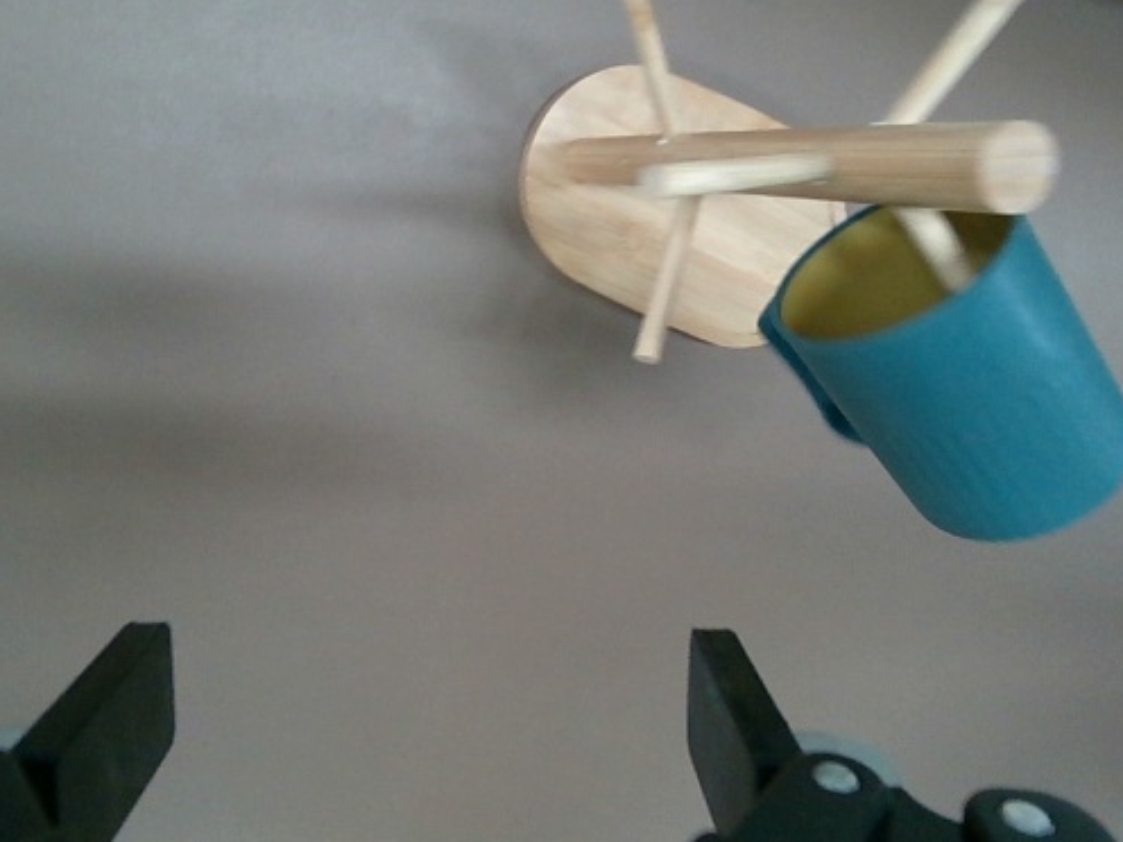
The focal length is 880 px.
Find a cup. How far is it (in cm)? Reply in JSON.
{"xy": [983, 394], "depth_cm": 25.1}
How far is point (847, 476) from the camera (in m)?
0.587
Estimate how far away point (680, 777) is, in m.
0.587
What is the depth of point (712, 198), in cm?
51.3
